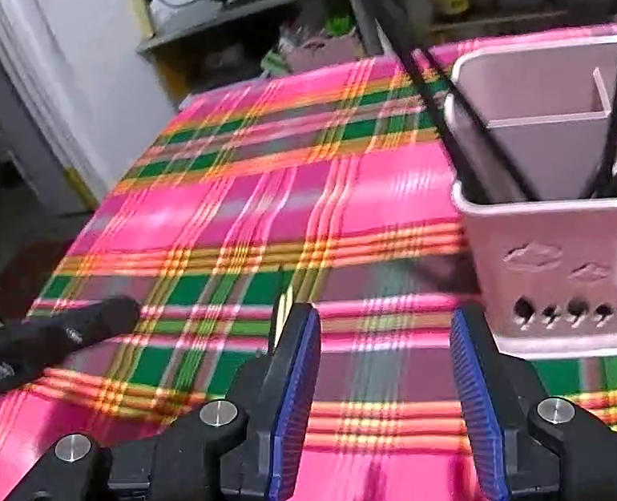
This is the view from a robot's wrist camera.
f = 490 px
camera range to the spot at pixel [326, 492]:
25 cm
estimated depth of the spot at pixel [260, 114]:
62 cm
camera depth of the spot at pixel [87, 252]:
53 cm
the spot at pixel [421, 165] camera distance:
41 cm
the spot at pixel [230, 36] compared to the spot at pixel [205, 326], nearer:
The spot at pixel [205, 326]
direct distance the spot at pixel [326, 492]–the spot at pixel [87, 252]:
40 cm
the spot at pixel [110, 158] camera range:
142 cm
